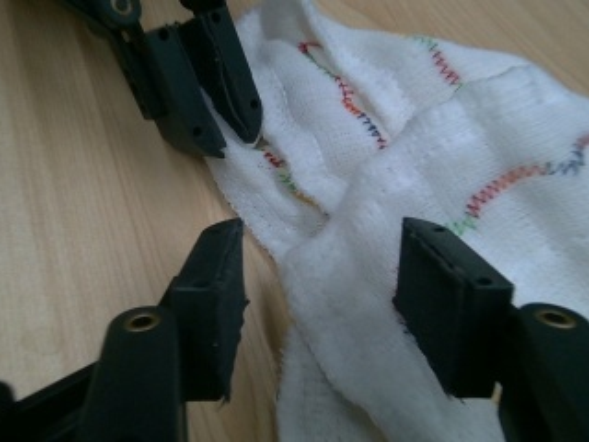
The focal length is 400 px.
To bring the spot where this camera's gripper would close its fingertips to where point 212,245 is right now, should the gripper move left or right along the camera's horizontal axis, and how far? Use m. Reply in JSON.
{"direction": "left", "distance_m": 0.024}

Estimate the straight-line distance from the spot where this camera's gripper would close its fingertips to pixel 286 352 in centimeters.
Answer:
3.5

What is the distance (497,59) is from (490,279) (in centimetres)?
10.1

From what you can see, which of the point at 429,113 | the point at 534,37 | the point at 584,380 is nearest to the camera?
the point at 584,380

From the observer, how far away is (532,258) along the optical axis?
102mm

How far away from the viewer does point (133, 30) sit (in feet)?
0.358

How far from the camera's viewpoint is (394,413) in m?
0.097

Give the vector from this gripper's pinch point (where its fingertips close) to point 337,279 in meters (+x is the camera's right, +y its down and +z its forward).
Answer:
(0.006, 0.010, 0.005)

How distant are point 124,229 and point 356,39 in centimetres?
10.5

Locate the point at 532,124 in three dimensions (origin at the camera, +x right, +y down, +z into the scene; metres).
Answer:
(0.071, -0.029, 0.120)

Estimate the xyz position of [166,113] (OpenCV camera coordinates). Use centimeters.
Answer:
(-3.9, -3.3, 12.2)

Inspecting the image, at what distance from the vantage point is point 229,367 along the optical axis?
0.076 meters

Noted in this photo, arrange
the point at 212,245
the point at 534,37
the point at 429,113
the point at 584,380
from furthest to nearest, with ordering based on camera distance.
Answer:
the point at 534,37, the point at 429,113, the point at 212,245, the point at 584,380

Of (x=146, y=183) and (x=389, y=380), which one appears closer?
(x=389, y=380)

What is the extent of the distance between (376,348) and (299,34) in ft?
0.382

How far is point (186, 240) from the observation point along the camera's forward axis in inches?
5.07

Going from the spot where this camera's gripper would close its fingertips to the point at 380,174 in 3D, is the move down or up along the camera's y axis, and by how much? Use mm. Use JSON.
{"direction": "up", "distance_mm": 20}

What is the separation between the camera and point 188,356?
2.71 inches

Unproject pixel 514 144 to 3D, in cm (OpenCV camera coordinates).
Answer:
(6.6, -2.3, 12.0)

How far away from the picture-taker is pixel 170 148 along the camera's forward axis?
0.143 m

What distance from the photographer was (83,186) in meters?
0.129

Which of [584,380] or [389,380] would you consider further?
[389,380]

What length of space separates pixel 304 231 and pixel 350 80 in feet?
0.181

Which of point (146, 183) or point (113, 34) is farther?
point (146, 183)

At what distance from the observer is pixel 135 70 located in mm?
116

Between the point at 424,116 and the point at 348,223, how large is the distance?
3.6 centimetres

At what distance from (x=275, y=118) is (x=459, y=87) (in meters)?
0.059
